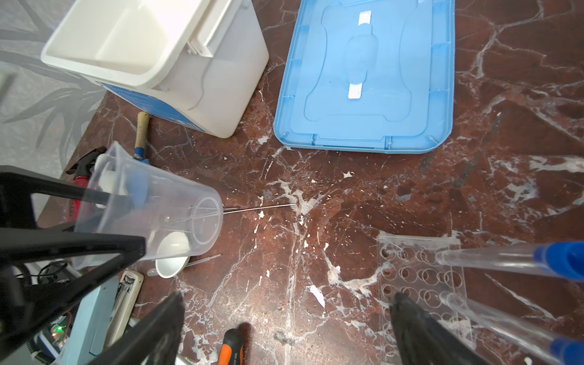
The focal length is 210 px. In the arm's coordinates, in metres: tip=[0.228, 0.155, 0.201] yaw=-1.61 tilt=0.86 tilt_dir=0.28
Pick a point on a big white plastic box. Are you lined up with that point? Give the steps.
Big white plastic box: at (221, 78)
Where the gripper would land, going straight down: (333, 275)
Gap right in the picture ≈ -0.132 m
Gap up in the picture ≈ 0.259 m
Picture right, in the arm's axes = (cos(yaw), sin(yaw)) = (cos(-1.61), sin(-1.61)) = (-0.039, -0.999)
Picture up, in the arm's axes = (-sin(yaw), cos(yaw)) = (0.999, -0.039)
Move = gap right * picture right + gap up * picture up = -0.132 * (-0.039, -0.999) + 0.259 * (0.999, -0.039) = (0.264, 0.122) m
Target = tip + move = (0.228, 0.155) + (0.264, 0.122) = (0.492, 0.277) m
Length of the move = sqrt(0.264^2 + 0.122^2) = 0.291 m
Lined up (within 0.02 m)? 0.291 >= 0.02, so no
